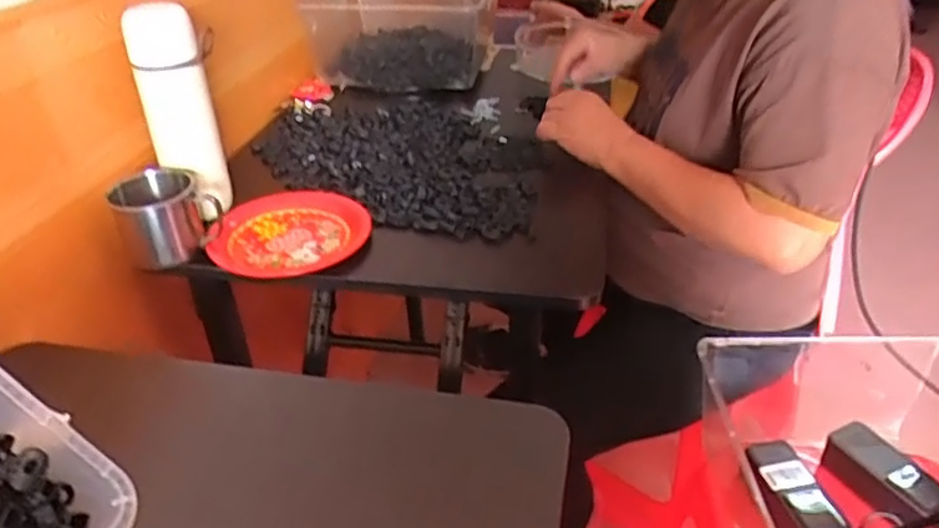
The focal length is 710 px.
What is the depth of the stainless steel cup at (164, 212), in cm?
72.9
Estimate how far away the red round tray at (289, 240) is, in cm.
77.1
